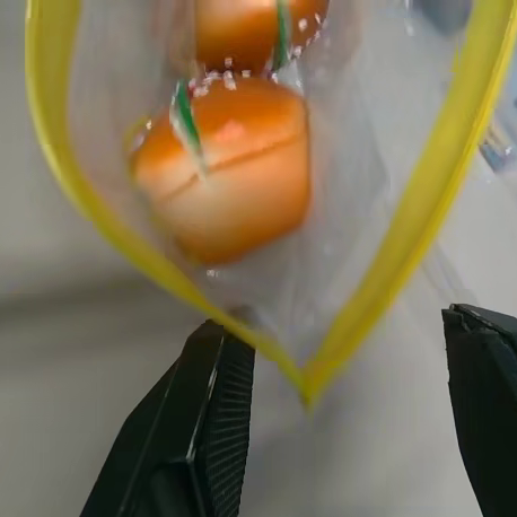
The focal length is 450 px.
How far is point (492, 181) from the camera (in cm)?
34.5
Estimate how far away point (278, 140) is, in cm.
10.9
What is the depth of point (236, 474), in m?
0.076
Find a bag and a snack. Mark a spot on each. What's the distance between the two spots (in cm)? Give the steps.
Bag: at (295, 209), depth ~ 11.5 cm
Snack: at (229, 191), depth ~ 10.6 cm
Offset across the image ~ 1.5 cm
Depth offset = 11.5 - 10.6 = 0.9 cm
Straight-line distance = sqrt(offset across the image**2 + depth offset**2) = sqrt(1.5**2 + 0.9**2) = 1.7 cm
